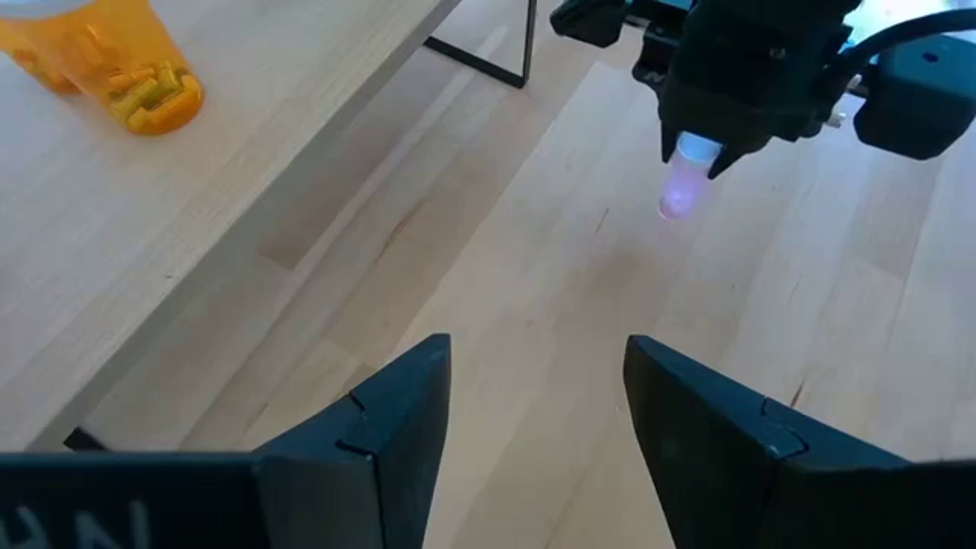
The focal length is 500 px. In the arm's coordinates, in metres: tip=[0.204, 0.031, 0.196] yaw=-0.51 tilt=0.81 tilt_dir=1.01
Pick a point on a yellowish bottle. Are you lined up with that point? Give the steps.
Yellowish bottle: at (102, 40)
Where the gripper would land if lowered straight down: (492, 466)
Offset right in the picture ~ -0.155 m
Offset up in the picture ~ 0.131 m
Picture right, in the arm's axes = (cos(yaw), sin(yaw)) = (cos(-0.51), sin(-0.51)) = (0.873, -0.488)
Picture up, in the arm's axes = (-sin(yaw), cos(yaw)) = (0.488, 0.873)
Move = offset right * picture right + offset up * picture up = -0.155 * (0.873, -0.488) + 0.131 * (0.488, 0.873) = (-0.071, 0.190) m
Goal = tip + move = (0.204, 0.031) + (-0.071, 0.190) = (0.133, 0.221) m
Length of the move = sqrt((-0.071)**2 + 0.190**2) = 0.203 m
Lined up (within 0.02 m)? 0.203 >= 0.02, so no
